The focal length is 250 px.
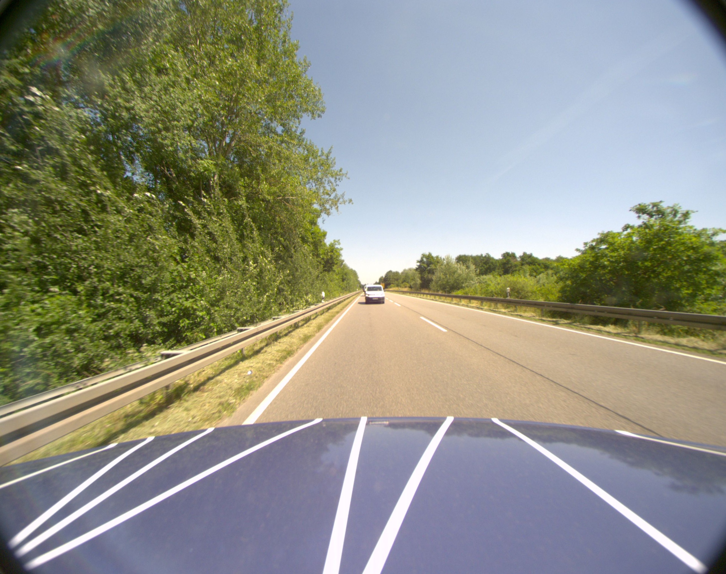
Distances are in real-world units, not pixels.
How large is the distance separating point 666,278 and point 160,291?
16.9 m

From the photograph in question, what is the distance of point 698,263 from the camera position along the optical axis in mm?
7790

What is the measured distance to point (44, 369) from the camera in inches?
161

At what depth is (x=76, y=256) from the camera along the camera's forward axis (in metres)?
5.79

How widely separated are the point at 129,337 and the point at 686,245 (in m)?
15.3

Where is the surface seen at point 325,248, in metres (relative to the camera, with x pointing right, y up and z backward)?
(-4.81, 5.10, -31.65)

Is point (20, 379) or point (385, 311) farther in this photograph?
point (385, 311)

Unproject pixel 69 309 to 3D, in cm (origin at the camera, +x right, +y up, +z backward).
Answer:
(-557, -36, -481)

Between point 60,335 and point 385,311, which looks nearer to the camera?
point 60,335

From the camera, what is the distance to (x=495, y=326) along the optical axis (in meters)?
10.0

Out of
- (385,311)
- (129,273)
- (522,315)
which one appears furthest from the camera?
(385,311)

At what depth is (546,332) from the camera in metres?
8.64

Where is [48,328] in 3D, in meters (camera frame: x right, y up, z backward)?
(-4.96, -0.61, -4.00)

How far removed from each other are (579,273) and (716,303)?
419cm

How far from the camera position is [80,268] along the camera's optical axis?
544 cm

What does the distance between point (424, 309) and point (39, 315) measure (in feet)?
55.2

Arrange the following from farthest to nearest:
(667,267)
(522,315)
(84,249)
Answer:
(522,315), (667,267), (84,249)

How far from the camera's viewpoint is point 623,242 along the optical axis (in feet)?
34.7

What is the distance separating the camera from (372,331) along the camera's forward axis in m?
9.41

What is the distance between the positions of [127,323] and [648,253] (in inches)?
627

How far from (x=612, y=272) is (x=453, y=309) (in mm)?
8178

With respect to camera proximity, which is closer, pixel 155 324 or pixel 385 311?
pixel 155 324

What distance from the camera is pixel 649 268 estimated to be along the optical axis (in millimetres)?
9407
